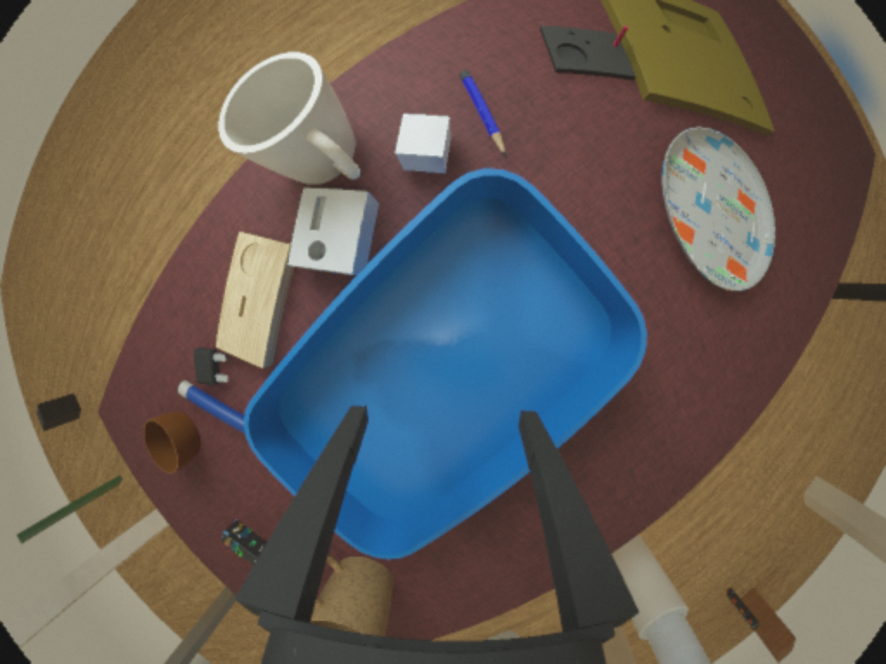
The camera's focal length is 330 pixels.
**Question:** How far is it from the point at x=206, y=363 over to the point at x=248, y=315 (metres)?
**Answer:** Roughly 0.082 m

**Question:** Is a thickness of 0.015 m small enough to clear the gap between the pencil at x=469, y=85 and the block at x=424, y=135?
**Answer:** Yes

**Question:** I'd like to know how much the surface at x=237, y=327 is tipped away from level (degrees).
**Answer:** Roughly 0 degrees

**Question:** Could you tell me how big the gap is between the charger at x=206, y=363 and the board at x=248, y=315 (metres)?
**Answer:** Roughly 0.007 m

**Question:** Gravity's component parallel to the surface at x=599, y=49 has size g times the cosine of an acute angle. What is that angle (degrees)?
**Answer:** Roughly 90 degrees

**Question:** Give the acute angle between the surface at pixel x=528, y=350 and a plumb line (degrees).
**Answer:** Roughly 90 degrees

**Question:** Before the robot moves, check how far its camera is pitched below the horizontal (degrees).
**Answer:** Roughly 83 degrees

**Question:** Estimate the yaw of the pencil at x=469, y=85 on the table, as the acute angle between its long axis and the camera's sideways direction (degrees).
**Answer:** Roughly 70 degrees

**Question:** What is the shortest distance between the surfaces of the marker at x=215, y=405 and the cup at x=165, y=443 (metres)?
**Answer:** Roughly 0.028 m

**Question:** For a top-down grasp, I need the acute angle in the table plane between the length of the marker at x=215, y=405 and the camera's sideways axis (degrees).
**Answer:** Roughly 19 degrees

